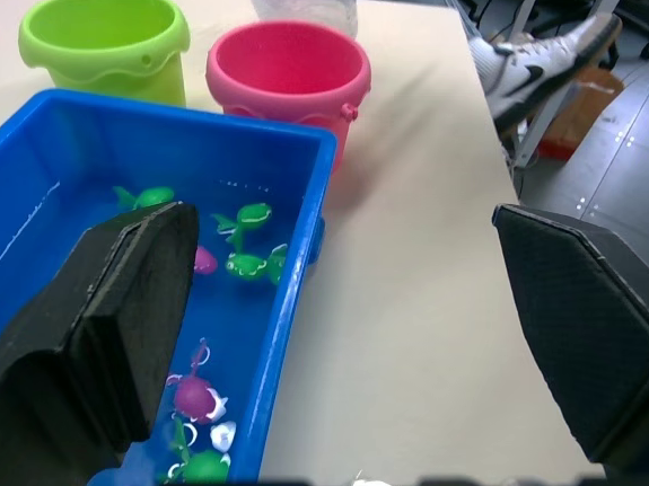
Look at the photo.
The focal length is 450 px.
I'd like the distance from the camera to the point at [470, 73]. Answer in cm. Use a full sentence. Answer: In camera coordinates, the point at [470, 73] has a depth of 48.8 cm.
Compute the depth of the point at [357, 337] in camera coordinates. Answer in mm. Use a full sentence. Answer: In this image, the depth of the point at [357, 337] is roughly 265 mm.
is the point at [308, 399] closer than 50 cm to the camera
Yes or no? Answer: yes
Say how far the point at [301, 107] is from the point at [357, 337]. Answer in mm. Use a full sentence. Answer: The Euclidean distance from the point at [301, 107] to the point at [357, 337] measures 146 mm.
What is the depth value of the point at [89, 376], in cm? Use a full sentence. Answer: The distance between the lens and the point at [89, 376] is 5.9 cm.
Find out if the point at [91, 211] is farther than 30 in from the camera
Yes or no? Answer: no
